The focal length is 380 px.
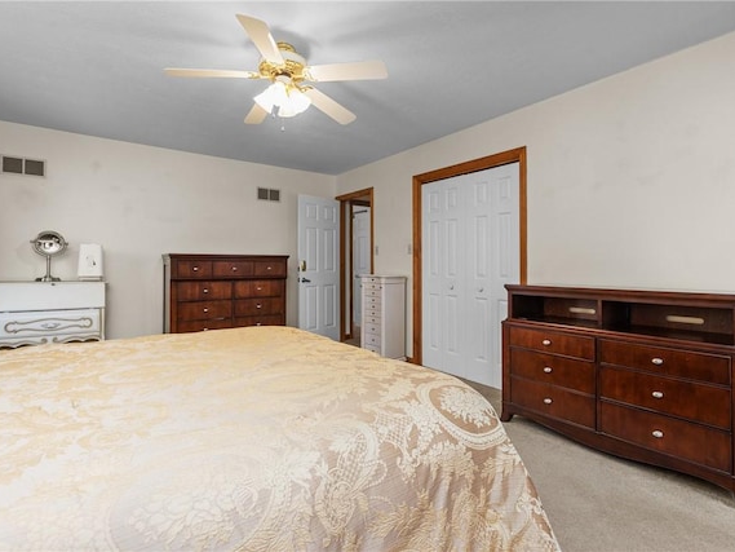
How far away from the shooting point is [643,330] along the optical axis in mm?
2427

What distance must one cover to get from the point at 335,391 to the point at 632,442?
2022mm

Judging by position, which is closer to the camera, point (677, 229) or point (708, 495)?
point (708, 495)

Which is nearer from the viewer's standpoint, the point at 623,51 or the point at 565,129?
the point at 623,51

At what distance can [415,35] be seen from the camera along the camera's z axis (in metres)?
2.25

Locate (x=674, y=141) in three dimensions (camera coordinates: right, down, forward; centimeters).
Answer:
(200, -88, 253)

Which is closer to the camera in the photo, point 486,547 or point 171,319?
point 486,547

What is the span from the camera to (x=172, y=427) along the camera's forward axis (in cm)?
93

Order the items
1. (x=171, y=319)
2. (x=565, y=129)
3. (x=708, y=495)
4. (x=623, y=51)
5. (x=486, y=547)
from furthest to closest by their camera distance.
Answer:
(x=171, y=319)
(x=565, y=129)
(x=623, y=51)
(x=708, y=495)
(x=486, y=547)

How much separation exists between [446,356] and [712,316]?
2.27 meters

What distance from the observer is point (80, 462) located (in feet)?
2.49

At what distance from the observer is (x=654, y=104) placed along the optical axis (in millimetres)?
2611

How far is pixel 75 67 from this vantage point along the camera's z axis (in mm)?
2533

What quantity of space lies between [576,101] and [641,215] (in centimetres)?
103

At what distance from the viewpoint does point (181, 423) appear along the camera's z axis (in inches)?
37.5

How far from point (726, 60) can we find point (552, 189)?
1200mm

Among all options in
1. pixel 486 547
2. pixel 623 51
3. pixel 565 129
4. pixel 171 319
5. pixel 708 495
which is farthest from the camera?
pixel 171 319

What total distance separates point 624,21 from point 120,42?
294cm

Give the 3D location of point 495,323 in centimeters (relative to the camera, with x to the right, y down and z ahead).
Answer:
(122, 46, 366)

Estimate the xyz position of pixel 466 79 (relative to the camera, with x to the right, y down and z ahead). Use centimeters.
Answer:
(72, -143, 279)

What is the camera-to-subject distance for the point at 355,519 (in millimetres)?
854

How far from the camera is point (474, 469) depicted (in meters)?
1.09

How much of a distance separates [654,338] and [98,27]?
142 inches
